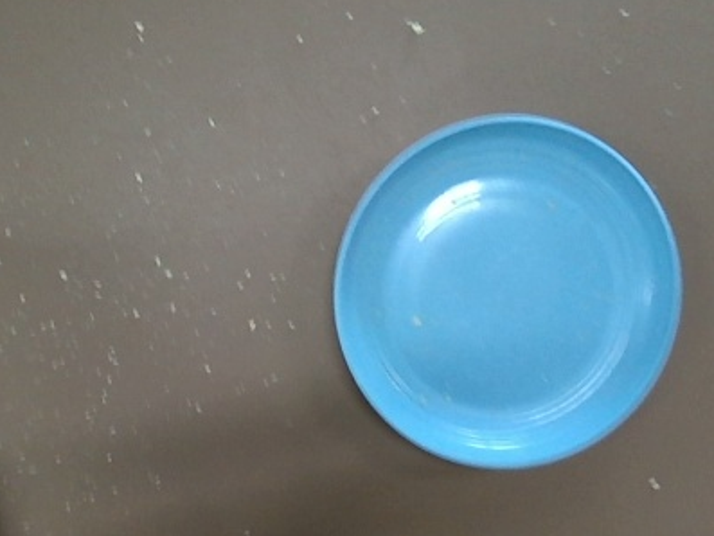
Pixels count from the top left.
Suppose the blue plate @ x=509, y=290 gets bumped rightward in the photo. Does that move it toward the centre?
No
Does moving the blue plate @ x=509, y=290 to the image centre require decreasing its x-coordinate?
Yes
